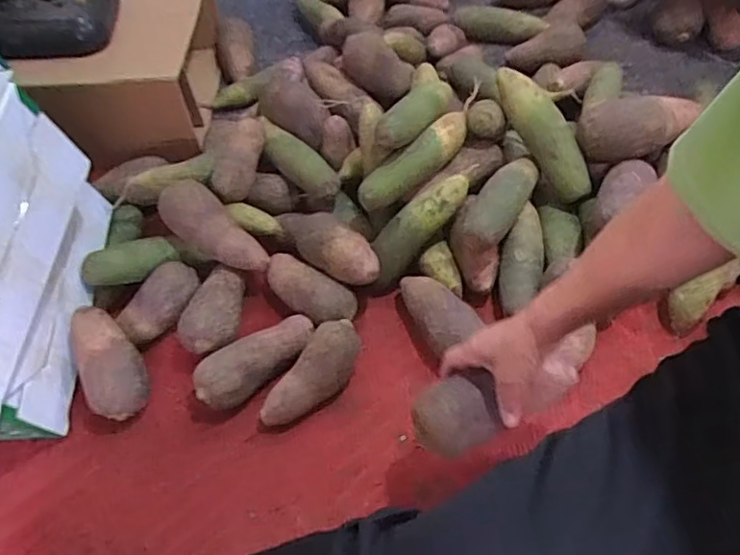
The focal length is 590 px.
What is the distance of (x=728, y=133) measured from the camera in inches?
12.78

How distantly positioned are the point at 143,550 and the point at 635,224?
2.022ft

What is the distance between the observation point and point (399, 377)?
2.543 ft

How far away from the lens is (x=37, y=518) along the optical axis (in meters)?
0.69

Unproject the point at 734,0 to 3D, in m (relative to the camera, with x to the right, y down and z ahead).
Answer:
(0.688, -0.523, 1.104)

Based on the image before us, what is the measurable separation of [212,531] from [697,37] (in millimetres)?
1188

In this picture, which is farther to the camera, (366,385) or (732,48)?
(732,48)

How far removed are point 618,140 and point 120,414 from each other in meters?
0.74

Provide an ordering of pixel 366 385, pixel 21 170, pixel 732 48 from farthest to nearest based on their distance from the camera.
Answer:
pixel 732 48, pixel 366 385, pixel 21 170

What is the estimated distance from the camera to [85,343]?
73.1 cm

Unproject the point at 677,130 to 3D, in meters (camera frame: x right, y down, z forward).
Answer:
(0.417, -0.200, 0.794)

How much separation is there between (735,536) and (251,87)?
39.27 inches

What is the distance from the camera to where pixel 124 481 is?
705 mm

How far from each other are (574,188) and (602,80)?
268mm

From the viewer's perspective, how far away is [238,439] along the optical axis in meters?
0.73

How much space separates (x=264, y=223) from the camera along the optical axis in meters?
0.86

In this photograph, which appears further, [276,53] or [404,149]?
[276,53]

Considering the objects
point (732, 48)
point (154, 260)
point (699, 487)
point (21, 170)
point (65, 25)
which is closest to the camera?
point (699, 487)

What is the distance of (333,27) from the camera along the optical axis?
1131 mm

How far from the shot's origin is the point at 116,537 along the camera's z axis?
67.5cm

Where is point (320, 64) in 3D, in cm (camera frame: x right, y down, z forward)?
(-8.5, -36.4, 100.2)

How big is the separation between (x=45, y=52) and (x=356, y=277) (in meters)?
0.67

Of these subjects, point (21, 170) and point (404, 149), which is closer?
point (21, 170)
